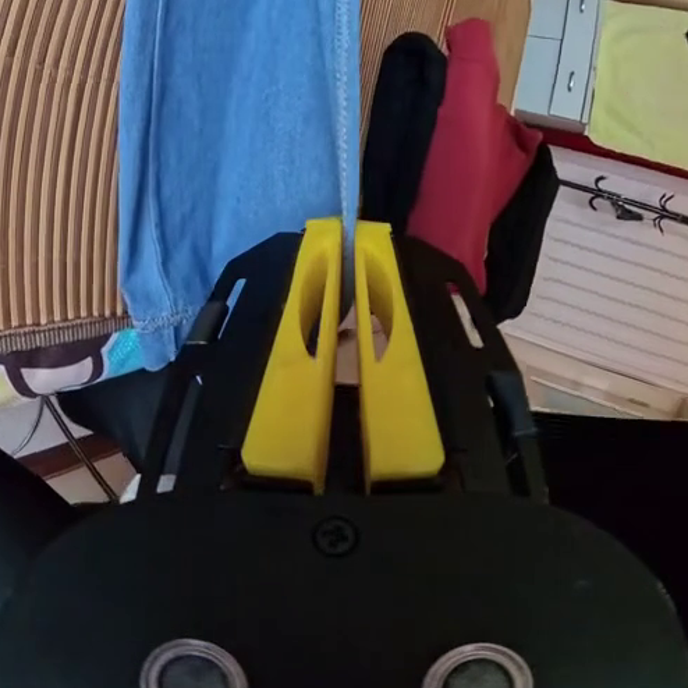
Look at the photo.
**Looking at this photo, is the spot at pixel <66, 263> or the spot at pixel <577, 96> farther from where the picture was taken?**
The spot at pixel <577, 96>.

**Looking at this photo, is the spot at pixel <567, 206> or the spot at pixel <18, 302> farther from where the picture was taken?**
The spot at pixel <567, 206>.

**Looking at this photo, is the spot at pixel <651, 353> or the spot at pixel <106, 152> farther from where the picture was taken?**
The spot at pixel <651, 353>.

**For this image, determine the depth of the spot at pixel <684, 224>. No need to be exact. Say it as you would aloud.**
Five feet.

